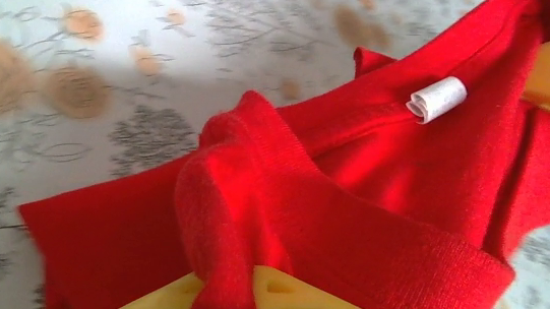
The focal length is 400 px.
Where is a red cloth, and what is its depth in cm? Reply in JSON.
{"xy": [404, 253], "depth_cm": 11.1}
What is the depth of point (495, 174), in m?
0.13
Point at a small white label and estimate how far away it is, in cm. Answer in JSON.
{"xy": [431, 102], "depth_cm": 14.4}
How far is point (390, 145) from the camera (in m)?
0.14
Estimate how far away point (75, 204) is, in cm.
15.2
